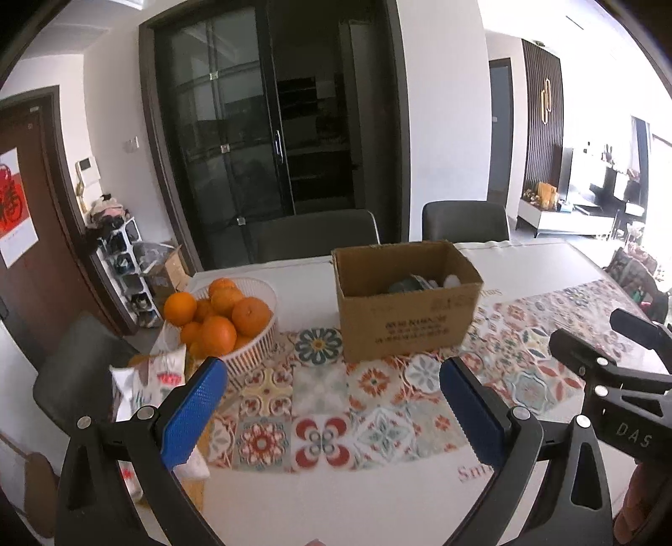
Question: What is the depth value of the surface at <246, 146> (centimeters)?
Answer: 134.3

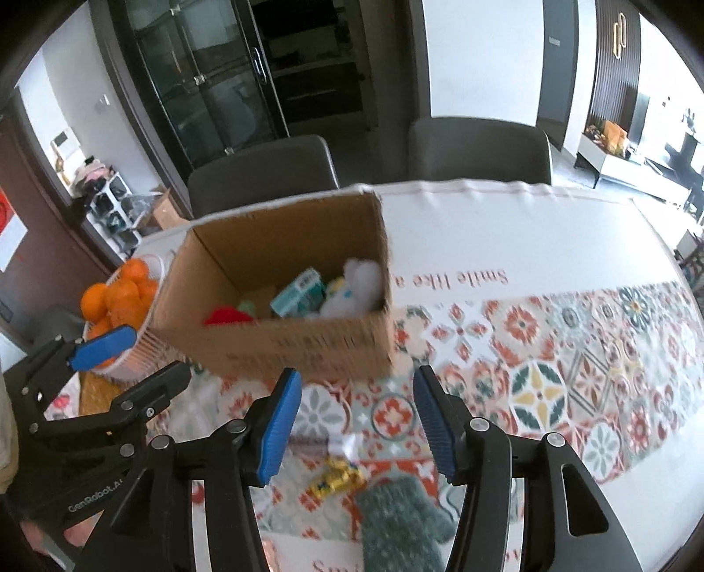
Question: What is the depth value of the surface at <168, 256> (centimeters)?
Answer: 52.1

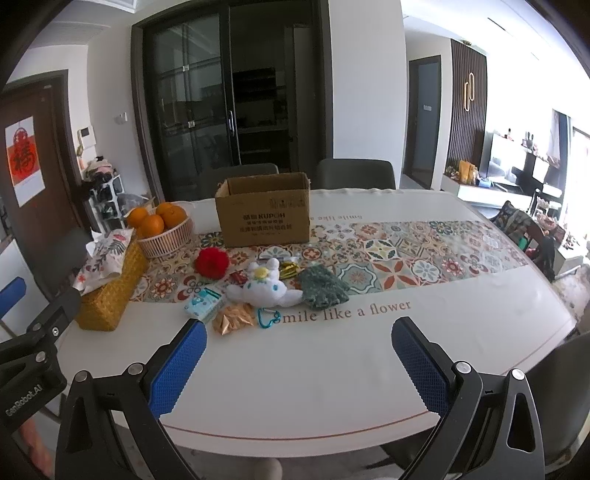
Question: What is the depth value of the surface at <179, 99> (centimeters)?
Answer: 131.3

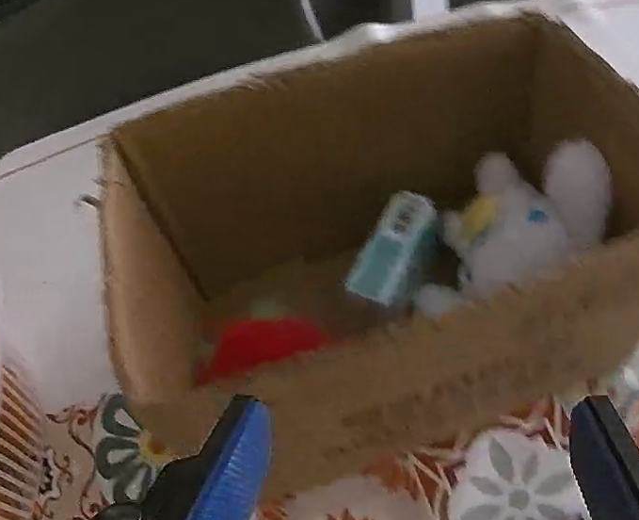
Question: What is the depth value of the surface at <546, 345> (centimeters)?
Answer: 22.4

